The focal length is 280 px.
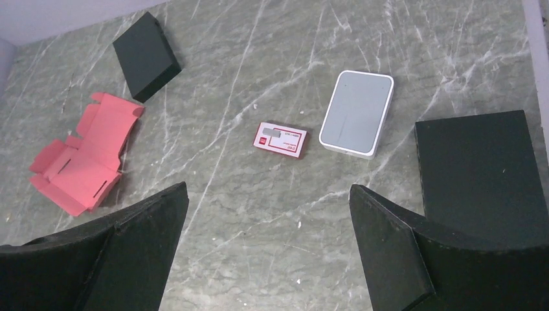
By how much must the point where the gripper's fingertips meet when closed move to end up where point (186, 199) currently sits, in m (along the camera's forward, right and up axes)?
(-0.002, -0.043, -0.005)

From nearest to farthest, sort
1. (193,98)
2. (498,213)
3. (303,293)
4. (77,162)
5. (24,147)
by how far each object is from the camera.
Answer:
(498,213) → (303,293) → (193,98) → (77,162) → (24,147)

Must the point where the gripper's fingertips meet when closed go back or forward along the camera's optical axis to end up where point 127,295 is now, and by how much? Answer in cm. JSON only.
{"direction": "back", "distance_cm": 6.0}

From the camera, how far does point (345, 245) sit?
33.4 centimetres

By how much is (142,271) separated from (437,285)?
0.09m

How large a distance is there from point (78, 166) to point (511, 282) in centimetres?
64.9

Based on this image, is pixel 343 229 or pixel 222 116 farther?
pixel 222 116

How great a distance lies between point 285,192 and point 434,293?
0.31 m

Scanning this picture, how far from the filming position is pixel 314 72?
406mm

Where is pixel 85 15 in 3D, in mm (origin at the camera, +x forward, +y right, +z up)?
(640, -447, 319)

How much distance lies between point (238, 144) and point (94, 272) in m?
0.35

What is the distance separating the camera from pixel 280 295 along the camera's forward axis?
13.68 inches

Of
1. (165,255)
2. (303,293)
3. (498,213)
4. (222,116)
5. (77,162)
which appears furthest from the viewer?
(77,162)

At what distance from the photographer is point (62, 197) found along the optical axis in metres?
0.50

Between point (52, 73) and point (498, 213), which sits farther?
point (52, 73)

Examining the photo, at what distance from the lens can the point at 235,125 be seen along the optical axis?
435mm

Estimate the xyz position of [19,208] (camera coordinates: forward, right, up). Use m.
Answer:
(0.590, -0.552, -0.115)

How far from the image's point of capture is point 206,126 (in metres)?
0.46

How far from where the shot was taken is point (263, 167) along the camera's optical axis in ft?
1.31

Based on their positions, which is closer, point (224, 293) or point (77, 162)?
point (224, 293)

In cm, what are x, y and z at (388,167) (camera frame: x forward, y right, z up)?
(33.7, 13.1, -1.6)

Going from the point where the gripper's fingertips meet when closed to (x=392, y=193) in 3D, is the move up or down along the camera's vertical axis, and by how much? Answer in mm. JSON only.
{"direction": "down", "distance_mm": 27}

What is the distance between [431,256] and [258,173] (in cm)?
33.8

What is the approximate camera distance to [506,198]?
0.27 meters

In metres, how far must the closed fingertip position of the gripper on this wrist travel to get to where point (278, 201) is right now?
0.23

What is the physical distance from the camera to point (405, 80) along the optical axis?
0.35 meters

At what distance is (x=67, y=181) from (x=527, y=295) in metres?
0.66
